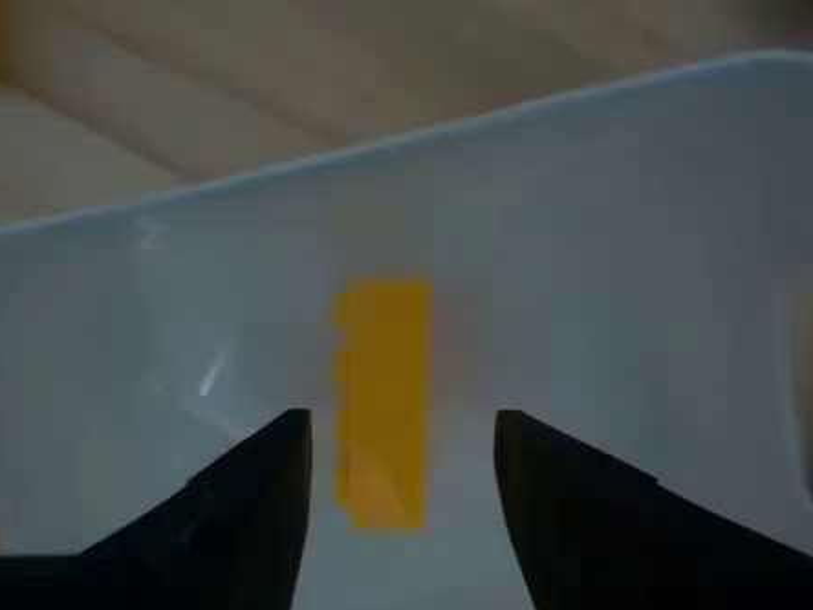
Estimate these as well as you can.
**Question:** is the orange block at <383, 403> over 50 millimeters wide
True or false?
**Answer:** False

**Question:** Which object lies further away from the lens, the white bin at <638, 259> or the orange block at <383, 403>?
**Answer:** My answer is the white bin.

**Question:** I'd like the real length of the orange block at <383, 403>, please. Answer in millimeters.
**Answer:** around 64 millimeters

